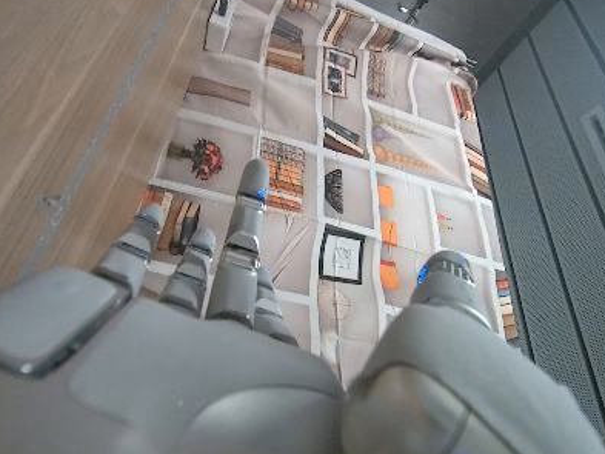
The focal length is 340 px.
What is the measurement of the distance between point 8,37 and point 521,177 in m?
2.062

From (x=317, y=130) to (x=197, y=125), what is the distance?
0.291 meters

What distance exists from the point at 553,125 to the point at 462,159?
3.479 ft

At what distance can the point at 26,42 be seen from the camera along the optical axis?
0.189 m

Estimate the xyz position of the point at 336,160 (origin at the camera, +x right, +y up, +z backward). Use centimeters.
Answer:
(7.5, 14.4, -83.1)

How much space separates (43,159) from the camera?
23.8 cm

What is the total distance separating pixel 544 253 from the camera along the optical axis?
158.0cm

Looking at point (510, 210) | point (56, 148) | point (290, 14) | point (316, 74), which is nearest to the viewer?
point (56, 148)

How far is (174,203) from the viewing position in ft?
2.048

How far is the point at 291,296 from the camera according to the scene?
24.97 inches

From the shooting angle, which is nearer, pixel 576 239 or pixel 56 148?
pixel 56 148

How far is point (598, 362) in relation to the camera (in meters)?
1.271

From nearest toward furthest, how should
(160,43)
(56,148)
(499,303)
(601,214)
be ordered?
(56,148)
(160,43)
(499,303)
(601,214)

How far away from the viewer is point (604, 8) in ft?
5.630

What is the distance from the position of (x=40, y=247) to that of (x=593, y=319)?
1.655 meters

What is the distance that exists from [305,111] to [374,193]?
253 millimetres

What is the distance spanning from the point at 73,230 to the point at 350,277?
511mm

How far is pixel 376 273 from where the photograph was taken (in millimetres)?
732

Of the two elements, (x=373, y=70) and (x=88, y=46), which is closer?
(x=88, y=46)

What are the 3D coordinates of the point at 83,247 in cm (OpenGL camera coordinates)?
(-25.0, -2.1, -36.3)

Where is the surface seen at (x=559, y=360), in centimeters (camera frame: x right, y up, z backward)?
(94.4, -46.4, -137.8)

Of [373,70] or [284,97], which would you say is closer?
[284,97]

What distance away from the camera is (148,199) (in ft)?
1.999
